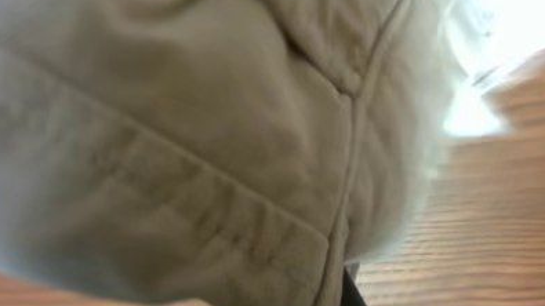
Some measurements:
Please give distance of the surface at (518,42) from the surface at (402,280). ~14.4 cm
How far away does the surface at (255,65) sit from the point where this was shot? ~19.7 cm
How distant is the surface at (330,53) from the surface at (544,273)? ~17.4 cm
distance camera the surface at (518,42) ~18.9 cm
